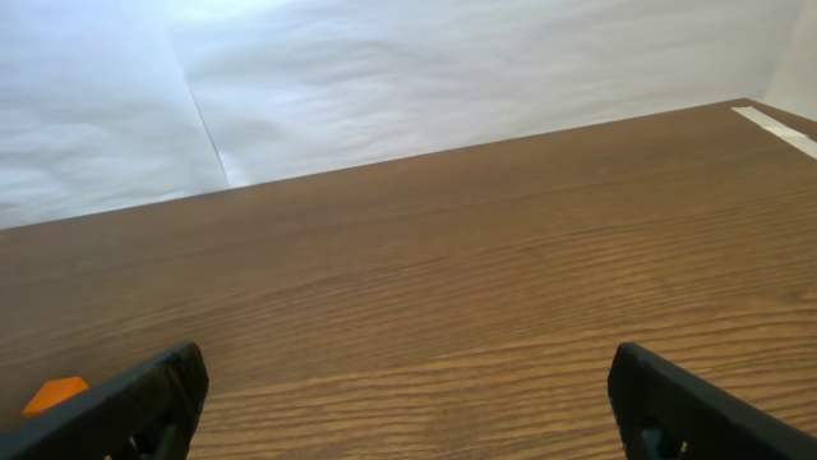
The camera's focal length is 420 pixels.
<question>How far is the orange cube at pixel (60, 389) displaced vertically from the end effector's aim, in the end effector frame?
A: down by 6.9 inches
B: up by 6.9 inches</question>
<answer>A</answer>
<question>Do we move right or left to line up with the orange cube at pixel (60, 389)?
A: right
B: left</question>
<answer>B</answer>
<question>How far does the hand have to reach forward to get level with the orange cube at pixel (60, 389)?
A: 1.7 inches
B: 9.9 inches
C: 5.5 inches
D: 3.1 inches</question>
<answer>C</answer>
